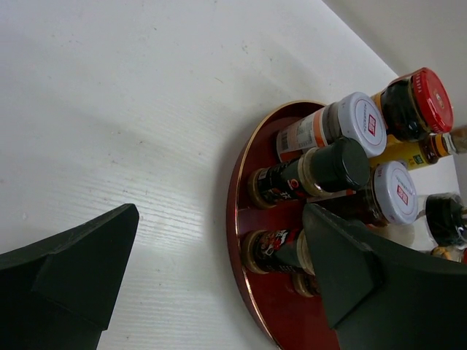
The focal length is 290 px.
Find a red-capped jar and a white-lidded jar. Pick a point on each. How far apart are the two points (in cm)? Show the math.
Red-capped jar: at (414, 105), depth ≈ 25.5 cm
White-lidded jar: at (354, 117), depth ≈ 24.2 cm
Difference in the image plane ≈ 6.2 cm
Depth difference = 25.5 - 24.2 = 1.3 cm
Total distance = √(difference in the image plane² + depth difference²) = √(6.2² + 1.3²) = 6.3 cm
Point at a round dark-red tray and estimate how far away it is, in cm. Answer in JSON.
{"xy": [290, 319], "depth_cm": 27.5}
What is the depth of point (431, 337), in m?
0.061
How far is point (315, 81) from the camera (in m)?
0.405
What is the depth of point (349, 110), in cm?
24.1
